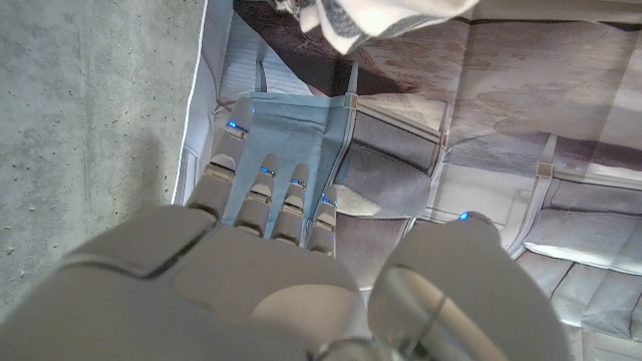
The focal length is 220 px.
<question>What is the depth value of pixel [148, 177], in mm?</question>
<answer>Roughly 503 millimetres</answer>
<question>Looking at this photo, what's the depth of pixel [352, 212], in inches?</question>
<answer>Roughly 18.1 inches</answer>
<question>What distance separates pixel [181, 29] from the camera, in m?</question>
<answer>Roughly 0.531 metres</answer>
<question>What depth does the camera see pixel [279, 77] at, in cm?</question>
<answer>Roughly 47.2 centimetres</answer>
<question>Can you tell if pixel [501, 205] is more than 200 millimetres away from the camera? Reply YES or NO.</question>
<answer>YES</answer>
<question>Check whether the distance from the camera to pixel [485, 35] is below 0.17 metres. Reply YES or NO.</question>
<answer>NO</answer>
